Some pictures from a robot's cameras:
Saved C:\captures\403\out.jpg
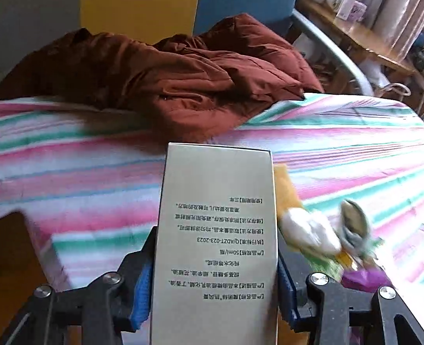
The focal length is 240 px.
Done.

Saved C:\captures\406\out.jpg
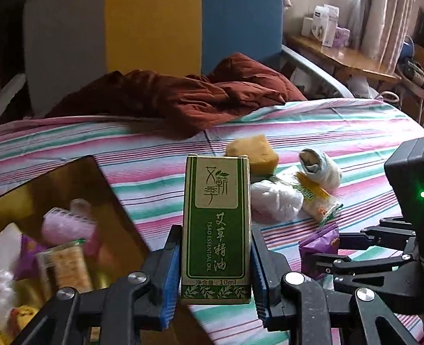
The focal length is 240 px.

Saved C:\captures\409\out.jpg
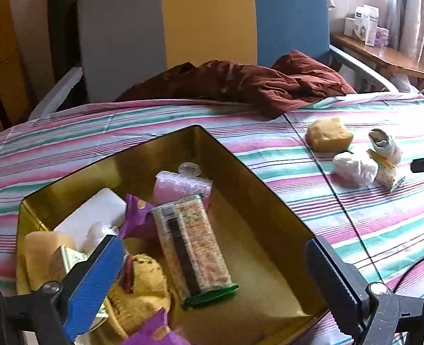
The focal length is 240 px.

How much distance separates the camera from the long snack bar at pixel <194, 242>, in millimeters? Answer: About 219 mm.
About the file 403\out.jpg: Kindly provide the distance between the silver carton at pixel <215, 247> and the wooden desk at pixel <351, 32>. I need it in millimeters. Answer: About 1106 mm.
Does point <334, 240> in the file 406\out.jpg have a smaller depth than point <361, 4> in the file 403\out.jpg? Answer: Yes.
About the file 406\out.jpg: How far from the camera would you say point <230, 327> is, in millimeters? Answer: About 196 mm.
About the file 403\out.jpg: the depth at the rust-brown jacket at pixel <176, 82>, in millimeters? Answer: About 257 mm.
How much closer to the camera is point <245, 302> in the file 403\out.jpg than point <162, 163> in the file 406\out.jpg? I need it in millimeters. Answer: 273 mm.
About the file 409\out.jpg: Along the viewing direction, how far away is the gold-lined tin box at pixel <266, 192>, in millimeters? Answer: About 243 mm.
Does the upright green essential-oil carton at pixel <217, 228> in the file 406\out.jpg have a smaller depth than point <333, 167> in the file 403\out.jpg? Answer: Yes.
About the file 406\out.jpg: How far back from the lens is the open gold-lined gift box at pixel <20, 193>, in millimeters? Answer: About 238 mm.
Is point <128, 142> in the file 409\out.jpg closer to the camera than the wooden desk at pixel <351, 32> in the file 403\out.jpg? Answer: Yes.
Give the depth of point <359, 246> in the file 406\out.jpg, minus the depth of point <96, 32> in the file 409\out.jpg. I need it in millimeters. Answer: -588 mm.
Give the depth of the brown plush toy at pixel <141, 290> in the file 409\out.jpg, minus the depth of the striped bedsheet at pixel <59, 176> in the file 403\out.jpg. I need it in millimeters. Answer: -51 mm.
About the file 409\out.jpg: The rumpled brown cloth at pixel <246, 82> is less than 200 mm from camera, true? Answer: No.
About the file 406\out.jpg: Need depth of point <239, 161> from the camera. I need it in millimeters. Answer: About 115 mm.
